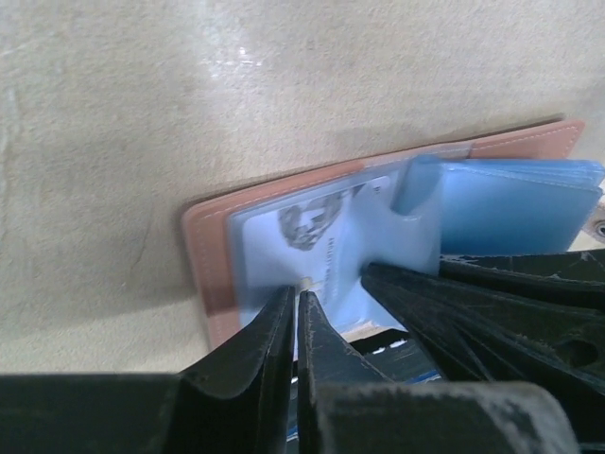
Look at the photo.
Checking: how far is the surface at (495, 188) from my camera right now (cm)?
about 14.0 cm
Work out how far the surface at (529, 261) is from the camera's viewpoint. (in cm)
about 12.9 cm
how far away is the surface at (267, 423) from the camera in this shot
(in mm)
about 71 mm
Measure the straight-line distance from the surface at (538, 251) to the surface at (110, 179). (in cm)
about 15.0 cm
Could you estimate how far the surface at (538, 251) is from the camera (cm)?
about 15.3 cm
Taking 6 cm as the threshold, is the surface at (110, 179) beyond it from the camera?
yes
